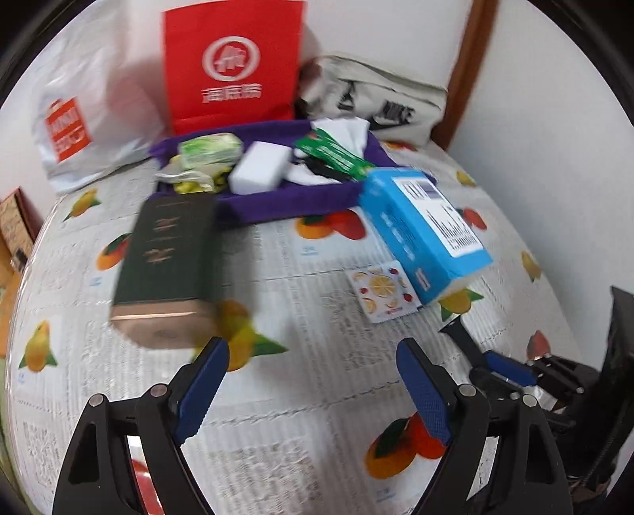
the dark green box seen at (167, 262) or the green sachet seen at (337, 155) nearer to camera the dark green box
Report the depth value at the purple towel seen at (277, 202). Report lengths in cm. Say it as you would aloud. twenty-five centimetres
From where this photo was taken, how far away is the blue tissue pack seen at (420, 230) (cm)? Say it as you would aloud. twenty-one centimetres
